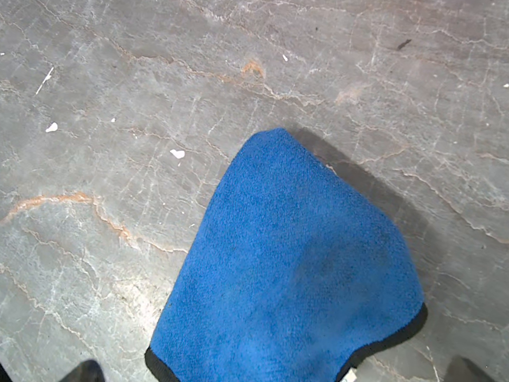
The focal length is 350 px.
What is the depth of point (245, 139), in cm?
25.9
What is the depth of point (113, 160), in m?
0.276
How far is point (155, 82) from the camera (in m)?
0.285
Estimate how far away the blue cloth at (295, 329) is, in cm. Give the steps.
Actual size ≈ 11.5 cm
Edges: (183, 263), (356, 366)
Size in the image = √((356 − 183)² + (366 − 263)²) = 201 px
Distance = focal length × actual size / size in the image = 350 × 11.5 / 201 = 20.0 cm
